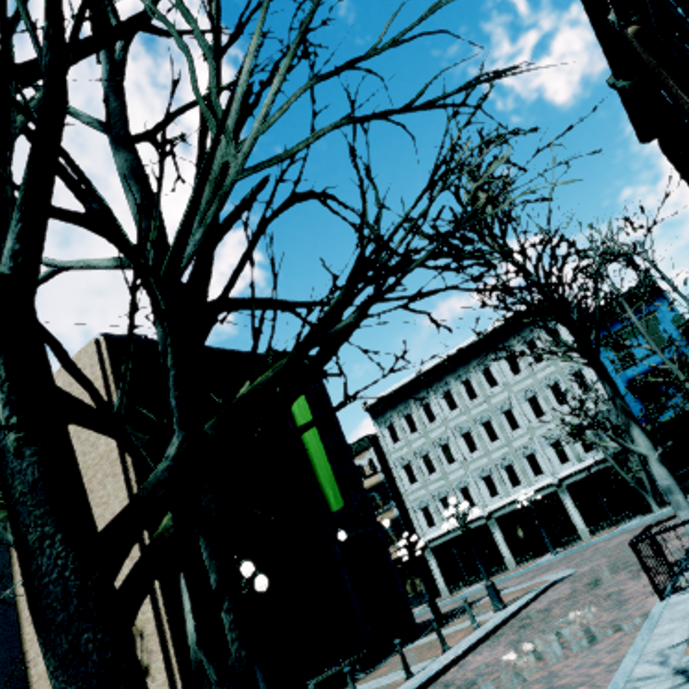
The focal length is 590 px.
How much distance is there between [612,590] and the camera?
14573 mm

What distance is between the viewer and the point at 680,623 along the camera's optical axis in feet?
27.8

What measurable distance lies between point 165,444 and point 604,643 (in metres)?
9.84

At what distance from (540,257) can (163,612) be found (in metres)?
12.7

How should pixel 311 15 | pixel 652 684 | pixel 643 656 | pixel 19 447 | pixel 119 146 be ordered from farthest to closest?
pixel 643 656
pixel 652 684
pixel 119 146
pixel 19 447
pixel 311 15

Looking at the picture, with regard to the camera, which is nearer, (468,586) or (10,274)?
(10,274)

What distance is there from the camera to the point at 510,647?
13277 mm

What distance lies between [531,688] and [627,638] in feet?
5.86

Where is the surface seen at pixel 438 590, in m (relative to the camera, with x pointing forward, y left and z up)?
(41.71, -6.59, -16.80)

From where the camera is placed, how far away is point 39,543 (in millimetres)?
1754

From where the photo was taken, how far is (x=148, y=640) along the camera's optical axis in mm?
15559

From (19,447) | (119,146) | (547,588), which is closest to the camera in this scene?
(19,447)

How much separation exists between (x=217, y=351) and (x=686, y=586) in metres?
16.5

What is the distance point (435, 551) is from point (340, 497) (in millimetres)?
20363

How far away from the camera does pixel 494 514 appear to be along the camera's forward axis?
1464 inches

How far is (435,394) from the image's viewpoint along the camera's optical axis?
40.5m

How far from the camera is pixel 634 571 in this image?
1583 centimetres

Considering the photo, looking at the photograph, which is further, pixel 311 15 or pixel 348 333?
pixel 348 333

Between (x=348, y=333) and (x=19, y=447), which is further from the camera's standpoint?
(x=348, y=333)

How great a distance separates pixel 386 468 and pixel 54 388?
43339mm

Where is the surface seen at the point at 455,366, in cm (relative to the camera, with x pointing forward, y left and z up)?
(3967, -752, -137)

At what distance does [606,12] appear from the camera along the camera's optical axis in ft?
57.9

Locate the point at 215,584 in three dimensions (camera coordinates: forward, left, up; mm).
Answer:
(2431, 506, -940)
